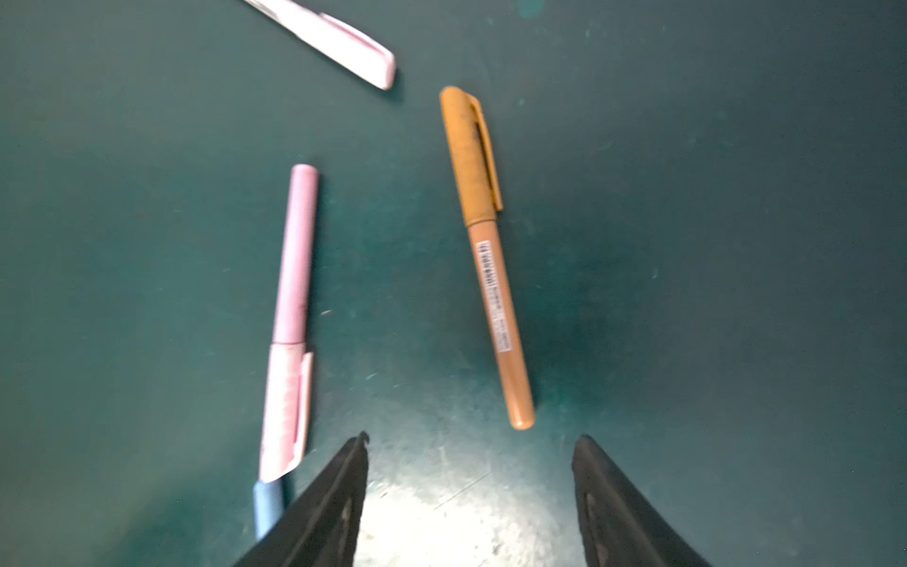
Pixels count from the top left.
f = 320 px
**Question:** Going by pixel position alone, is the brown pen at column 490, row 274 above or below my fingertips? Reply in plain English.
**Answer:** The brown pen at column 490, row 274 appears above the fingertips in the photo.

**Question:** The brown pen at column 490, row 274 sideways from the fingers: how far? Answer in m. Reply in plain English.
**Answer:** The lateral move that lines the hand up with the brown pen at column 490, row 274 is 0.010 m to the right.

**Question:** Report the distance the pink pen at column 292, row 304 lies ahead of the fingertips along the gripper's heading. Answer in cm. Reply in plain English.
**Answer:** Moving straight along its axis, the tool tip reaches the level of the pink pen at column 292, row 304 after 6.6 cm.

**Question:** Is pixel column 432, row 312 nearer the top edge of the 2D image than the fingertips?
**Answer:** Yes.

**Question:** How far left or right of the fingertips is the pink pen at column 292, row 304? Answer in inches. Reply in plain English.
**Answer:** The left/right gap between the gripper fingers and the pink pen at column 292, row 304 measures 3.2 in to the left.

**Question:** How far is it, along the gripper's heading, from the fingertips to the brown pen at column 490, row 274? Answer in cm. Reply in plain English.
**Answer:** Projected onto the approach axis, the distance from the fingertips to the brown pen at column 490, row 274 comes to 5.5 cm.

